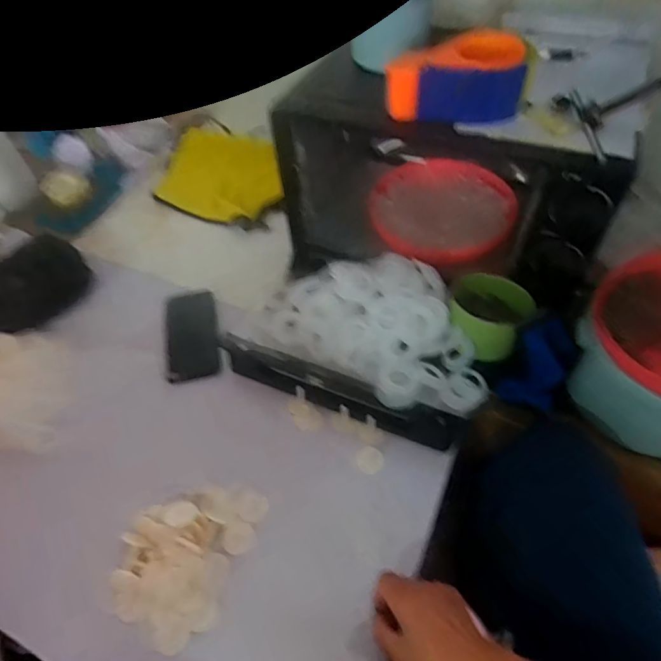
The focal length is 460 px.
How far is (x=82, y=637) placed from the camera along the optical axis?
45.4cm

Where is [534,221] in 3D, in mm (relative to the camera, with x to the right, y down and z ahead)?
(252, -135, 564)

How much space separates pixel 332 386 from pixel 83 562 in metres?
0.334

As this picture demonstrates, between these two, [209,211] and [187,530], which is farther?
[209,211]

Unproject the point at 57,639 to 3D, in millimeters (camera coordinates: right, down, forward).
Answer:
(-272, 308, 454)

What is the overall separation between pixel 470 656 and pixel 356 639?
122 mm

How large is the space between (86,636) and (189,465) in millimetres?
189

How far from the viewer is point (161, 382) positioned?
64.1 cm

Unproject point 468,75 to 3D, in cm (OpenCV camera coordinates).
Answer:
(14.7, -27.2, 48.6)

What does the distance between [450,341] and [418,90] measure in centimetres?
30.8

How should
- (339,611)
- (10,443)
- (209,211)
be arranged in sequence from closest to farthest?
(339,611), (10,443), (209,211)

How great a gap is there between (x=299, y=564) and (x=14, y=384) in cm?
43.4

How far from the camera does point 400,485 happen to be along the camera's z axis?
1.805 ft

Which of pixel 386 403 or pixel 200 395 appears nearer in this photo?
pixel 386 403

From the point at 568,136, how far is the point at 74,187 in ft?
2.952

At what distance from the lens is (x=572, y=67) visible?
55.7 cm

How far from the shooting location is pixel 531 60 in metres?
0.502

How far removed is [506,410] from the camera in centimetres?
60.4

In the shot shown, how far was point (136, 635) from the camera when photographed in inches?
18.01

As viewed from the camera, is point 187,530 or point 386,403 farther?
point 386,403

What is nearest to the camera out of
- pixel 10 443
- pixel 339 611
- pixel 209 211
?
pixel 339 611

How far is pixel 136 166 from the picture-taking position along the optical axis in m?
0.976

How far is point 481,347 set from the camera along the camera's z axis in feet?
1.910
